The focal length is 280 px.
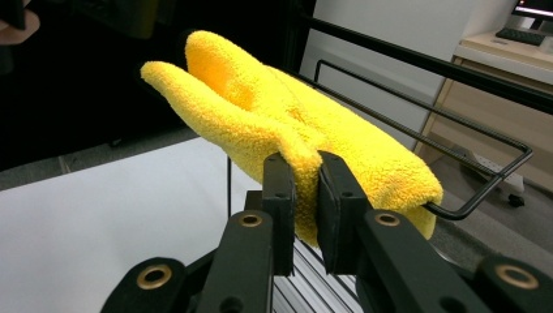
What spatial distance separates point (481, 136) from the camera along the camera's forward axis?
3.924 feet

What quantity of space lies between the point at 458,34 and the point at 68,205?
1.361m

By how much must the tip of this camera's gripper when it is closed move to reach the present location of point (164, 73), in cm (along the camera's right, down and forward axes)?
(-6.0, -4.5, 1.8)

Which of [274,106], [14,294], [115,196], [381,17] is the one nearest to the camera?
[274,106]

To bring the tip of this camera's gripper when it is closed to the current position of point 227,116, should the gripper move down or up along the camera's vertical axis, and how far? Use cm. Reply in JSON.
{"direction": "up", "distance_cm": 2.2}

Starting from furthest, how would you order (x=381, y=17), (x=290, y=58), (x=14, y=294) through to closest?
(x=290, y=58)
(x=381, y=17)
(x=14, y=294)

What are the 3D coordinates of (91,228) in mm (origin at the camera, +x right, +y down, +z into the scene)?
(-268, 106, 410)

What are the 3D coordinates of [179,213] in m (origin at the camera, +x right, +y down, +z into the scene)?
(-0.153, 0.091, 0.449)

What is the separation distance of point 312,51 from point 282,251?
184.2 centimetres

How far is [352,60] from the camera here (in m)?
1.555

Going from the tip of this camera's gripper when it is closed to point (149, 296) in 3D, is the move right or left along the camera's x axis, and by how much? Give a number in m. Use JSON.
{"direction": "left", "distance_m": 0.031}

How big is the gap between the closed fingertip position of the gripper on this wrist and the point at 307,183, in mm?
18

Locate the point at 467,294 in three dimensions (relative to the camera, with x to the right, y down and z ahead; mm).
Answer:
(32, 23, 47)

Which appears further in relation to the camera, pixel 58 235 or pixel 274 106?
pixel 58 235

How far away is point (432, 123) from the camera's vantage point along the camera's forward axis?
133.9cm

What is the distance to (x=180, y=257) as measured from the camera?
38.7cm

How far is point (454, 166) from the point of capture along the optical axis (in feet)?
5.547

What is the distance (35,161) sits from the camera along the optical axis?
1.340 m

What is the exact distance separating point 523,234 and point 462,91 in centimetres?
72.9

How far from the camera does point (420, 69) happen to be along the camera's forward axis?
50.17 inches

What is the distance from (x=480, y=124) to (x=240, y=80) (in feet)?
4.492

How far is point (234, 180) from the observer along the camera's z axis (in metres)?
0.521

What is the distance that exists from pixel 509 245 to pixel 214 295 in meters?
1.622

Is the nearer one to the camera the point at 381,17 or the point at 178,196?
the point at 178,196

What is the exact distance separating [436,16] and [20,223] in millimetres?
1430

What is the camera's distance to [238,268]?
5.3cm

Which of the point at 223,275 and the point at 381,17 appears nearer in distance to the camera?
the point at 223,275
